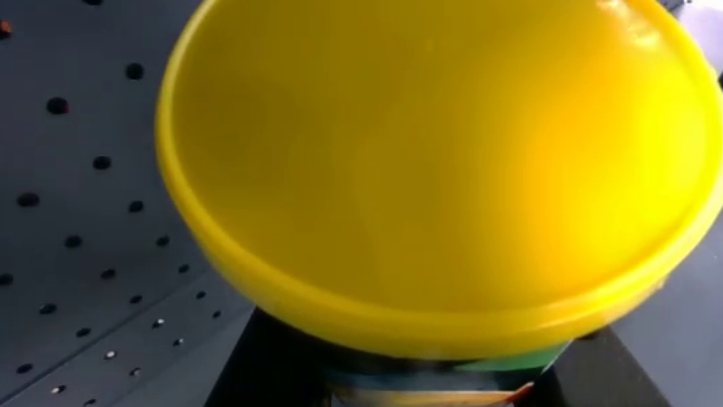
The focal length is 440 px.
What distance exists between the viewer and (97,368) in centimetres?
22.5

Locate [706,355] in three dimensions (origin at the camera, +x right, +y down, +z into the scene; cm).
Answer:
(18.1, 7.9, 21.2)

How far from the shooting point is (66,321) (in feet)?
0.672

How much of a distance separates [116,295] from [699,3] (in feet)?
1.868

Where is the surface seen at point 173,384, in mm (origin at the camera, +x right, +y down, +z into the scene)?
(-104, 101, 239)

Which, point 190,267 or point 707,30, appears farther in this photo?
point 707,30

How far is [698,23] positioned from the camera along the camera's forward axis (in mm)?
406

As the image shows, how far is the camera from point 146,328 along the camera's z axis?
0.764ft

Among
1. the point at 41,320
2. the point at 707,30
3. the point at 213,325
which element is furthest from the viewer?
the point at 707,30

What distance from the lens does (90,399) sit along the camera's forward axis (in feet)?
0.767

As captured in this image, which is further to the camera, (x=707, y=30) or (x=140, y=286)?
(x=707, y=30)

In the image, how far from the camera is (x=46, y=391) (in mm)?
214

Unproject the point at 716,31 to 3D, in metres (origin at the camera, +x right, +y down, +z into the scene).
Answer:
(0.334, -0.161, 0.394)

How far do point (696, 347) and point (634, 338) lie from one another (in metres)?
0.030

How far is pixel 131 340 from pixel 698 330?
30.4 centimetres

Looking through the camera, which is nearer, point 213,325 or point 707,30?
point 213,325

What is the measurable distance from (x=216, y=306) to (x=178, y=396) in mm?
52

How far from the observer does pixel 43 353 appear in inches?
8.10

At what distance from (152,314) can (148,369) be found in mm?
38

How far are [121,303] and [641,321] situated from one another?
276 millimetres

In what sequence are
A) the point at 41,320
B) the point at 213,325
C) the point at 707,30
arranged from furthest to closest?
the point at 707,30 > the point at 213,325 > the point at 41,320

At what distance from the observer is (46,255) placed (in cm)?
18.2

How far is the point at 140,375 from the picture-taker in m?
0.242
